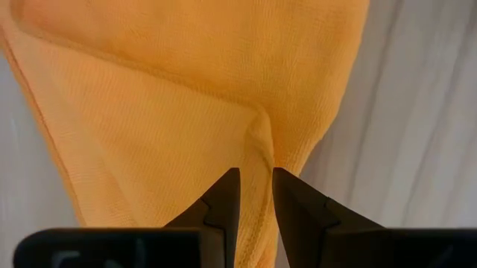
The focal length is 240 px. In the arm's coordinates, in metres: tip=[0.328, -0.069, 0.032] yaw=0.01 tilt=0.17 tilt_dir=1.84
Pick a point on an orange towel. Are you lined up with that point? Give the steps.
Orange towel: at (259, 141)
Going straight down, the gripper lands at: (258, 158)
Offset right in the image ≈ 0.000 m
Offset up in the image ≈ 0.010 m
Image right, in the arm's axes = (cos(yaw), sin(yaw)) = (cos(0.01), sin(0.01)) = (1.000, 0.010)
Image up, in the arm's axes = (-sin(yaw), cos(yaw)) = (-0.010, 1.000)
Move = offset right * image right + offset up * image up = 0.000 * (1.000, 0.010) + 0.010 * (-0.010, 1.000) = (0.000, 0.010) m
Goal = tip + move = (0.328, -0.069) + (0.000, 0.010) = (0.328, -0.059) m
Length of the move = sqrt(0.000^2 + 0.010^2) = 0.010 m
Lined up (within 0.02 m)? 0.010 < 0.02, so yes
